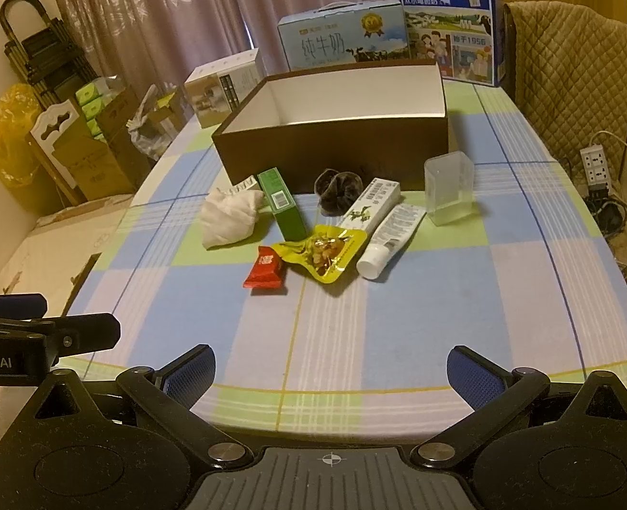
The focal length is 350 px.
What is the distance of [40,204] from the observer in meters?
1.41

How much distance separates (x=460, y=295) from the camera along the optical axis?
360mm

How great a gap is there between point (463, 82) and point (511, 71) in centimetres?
15.3

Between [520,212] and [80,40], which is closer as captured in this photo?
[520,212]

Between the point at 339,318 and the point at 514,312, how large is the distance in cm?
18.7

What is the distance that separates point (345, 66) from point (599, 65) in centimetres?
71.4

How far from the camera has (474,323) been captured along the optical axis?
13.08 inches

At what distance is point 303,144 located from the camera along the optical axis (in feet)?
1.59

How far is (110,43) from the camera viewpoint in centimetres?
153.0

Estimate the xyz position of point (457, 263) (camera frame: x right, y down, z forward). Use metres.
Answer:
(0.165, 0.010, 0.390)

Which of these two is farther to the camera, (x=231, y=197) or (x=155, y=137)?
(x=155, y=137)

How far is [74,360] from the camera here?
42.2 cm

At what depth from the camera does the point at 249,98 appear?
61.0 cm

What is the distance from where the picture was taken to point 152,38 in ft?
4.94

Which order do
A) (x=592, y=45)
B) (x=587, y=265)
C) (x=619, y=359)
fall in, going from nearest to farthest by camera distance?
(x=619, y=359) < (x=587, y=265) < (x=592, y=45)

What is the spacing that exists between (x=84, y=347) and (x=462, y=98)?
77.5cm

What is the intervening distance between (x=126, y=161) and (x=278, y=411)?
1.33 metres

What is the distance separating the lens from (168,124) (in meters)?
1.27

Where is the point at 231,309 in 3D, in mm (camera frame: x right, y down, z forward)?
(-99, 65, 424)

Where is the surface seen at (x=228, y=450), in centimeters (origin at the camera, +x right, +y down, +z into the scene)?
(-1.6, 3.5, 5.7)

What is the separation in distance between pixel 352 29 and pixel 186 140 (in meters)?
0.47

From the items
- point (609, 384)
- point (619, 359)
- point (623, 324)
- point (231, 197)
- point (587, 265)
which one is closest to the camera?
point (609, 384)

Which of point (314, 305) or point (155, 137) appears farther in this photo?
point (155, 137)
